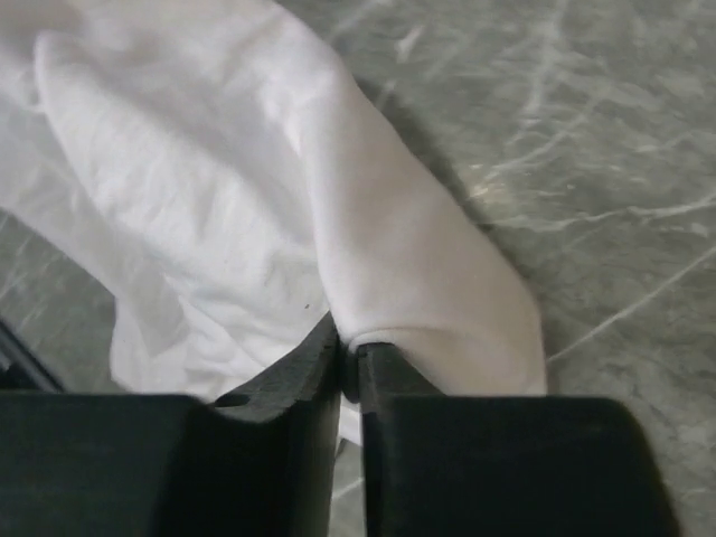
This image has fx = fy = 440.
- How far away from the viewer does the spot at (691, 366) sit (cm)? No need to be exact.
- About 23 cm.
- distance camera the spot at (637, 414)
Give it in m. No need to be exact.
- Approximately 0.24 m.
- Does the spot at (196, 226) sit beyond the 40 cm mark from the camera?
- No
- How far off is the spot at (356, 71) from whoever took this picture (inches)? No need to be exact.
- The spot at (356, 71) sits about 12 in away.
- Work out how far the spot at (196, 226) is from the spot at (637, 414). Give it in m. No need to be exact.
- Straight line: 0.25 m.
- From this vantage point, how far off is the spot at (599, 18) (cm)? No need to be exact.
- Around 24 cm.
